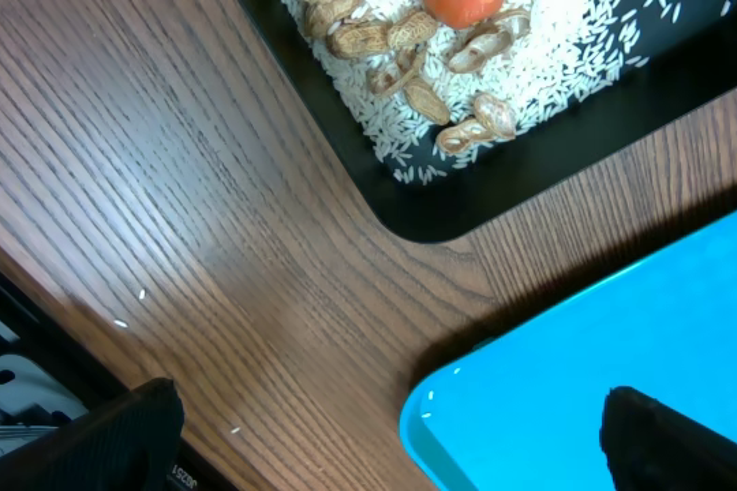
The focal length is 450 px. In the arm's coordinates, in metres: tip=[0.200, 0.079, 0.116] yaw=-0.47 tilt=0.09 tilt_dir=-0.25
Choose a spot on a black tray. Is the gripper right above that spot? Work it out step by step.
Black tray: pixel (717, 52)
Going straight down, the gripper lands at: (368, 208)
Gap right in the image ≈ 0.136 m
Gap up in the image ≈ 0.069 m
Image right, in the arm's axes = (cos(yaw), sin(yaw)) = (cos(-0.47), sin(-0.47)) = (0.892, -0.453)
Image up, in the arm's axes = (-sin(yaw), cos(yaw)) = (0.453, 0.892)
Move = gap right × image right + gap up × image up = 0.136 × (0.892, -0.453) + 0.069 × (0.453, 0.892) = (0.153, 0.000) m
Target = tip + move = (0.200, 0.079) + (0.153, 0.000) = (0.353, 0.079) m
Length of the move = √(0.153² + 0.000²) = 0.153 m
Lined up (within 0.02 m)? 0.153 ≥ 0.02, so no
